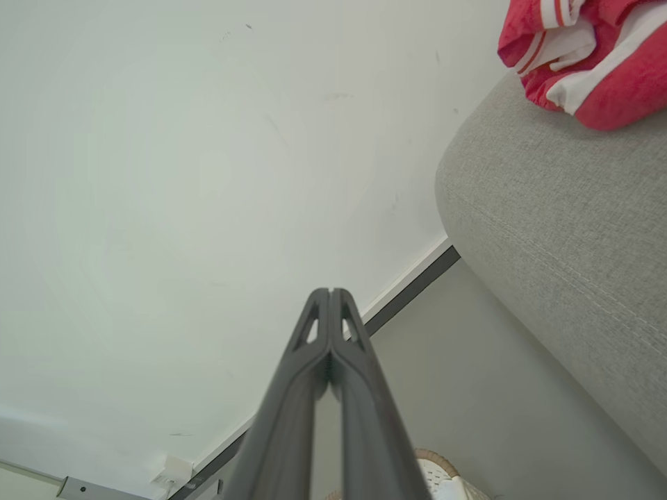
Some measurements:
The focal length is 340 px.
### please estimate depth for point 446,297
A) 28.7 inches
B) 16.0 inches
A

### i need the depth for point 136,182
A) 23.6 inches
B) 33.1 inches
A

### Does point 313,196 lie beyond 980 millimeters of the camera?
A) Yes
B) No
B

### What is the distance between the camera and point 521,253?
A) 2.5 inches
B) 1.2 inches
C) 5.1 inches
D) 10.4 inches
D

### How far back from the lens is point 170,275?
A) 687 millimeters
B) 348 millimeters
A

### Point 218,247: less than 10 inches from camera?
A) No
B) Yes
A

